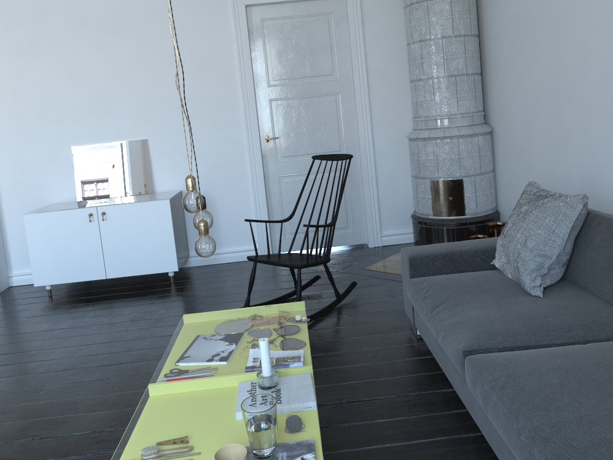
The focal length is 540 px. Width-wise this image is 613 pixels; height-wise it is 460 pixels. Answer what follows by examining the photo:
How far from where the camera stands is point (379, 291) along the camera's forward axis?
13.1ft

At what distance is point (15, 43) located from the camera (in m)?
4.69

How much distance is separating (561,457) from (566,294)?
1190 millimetres

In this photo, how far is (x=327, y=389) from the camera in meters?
2.70

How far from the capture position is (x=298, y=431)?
10.4 metres

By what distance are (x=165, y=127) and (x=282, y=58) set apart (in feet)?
4.11

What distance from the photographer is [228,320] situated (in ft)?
30.2

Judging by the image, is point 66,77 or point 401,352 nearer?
point 401,352

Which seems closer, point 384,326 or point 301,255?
point 384,326

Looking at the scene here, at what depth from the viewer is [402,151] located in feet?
16.6

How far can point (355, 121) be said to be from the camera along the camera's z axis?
5022mm

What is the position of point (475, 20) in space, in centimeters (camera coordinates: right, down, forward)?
(140, -173, 432)

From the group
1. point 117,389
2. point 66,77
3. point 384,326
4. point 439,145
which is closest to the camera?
point 117,389

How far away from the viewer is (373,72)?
4.88 meters

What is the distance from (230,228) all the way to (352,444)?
3.12 meters

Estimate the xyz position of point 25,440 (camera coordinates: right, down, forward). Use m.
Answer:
(-1.26, 0.93, 2.54)

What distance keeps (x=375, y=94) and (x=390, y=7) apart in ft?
2.66

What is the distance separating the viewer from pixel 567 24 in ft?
10.3

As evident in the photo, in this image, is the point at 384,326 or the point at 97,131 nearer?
the point at 384,326

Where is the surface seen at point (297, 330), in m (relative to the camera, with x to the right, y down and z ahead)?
(-0.16, 1.82, 10.23)

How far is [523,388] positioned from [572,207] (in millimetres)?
1072

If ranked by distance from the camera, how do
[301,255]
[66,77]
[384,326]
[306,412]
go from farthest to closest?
[306,412]
[66,77]
[301,255]
[384,326]

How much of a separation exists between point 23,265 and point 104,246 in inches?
44.8
